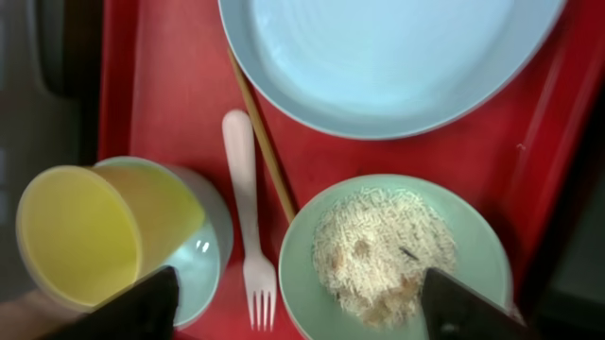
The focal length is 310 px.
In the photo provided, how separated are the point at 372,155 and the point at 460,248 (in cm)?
7.6

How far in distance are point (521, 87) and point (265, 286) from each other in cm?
21.0

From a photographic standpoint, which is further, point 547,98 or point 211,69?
point 211,69

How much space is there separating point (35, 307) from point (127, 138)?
0.21m

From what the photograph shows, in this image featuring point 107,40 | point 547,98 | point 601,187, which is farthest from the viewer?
point 107,40

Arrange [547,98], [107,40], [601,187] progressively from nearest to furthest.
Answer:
1. [601,187]
2. [547,98]
3. [107,40]

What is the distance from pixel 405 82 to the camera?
185mm

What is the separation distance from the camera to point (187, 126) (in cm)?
22.6

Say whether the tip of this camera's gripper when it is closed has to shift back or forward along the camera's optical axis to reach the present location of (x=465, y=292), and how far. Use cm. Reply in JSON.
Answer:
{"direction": "back", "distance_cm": 2.1}

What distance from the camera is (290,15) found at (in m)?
0.19

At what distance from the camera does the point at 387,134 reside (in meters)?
0.18

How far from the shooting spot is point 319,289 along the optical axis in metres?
0.20

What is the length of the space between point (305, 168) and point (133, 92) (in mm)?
143

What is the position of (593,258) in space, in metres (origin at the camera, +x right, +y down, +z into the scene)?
(0.150, 0.046, 0.156)

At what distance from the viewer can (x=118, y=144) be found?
0.23 metres

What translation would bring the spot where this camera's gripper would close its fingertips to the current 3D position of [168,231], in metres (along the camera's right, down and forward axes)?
(-0.070, -0.001, 0.070)

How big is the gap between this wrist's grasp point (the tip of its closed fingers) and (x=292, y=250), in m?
0.10

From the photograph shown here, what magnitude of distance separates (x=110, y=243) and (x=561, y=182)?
25.3 cm

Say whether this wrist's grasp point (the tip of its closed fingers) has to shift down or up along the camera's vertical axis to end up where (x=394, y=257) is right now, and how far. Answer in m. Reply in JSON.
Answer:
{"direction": "down", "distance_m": 0.021}

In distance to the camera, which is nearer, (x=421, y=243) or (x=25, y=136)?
(x=421, y=243)

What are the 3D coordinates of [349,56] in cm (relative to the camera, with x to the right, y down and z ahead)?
(3.1, -7.0, 18.9)

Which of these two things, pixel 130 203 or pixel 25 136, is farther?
pixel 25 136

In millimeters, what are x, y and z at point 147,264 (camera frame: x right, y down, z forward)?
(-75, 47, 151)

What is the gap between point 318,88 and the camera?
197 millimetres

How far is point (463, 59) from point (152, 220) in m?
0.19

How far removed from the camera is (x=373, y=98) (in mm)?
190

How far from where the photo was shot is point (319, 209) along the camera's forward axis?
195 millimetres
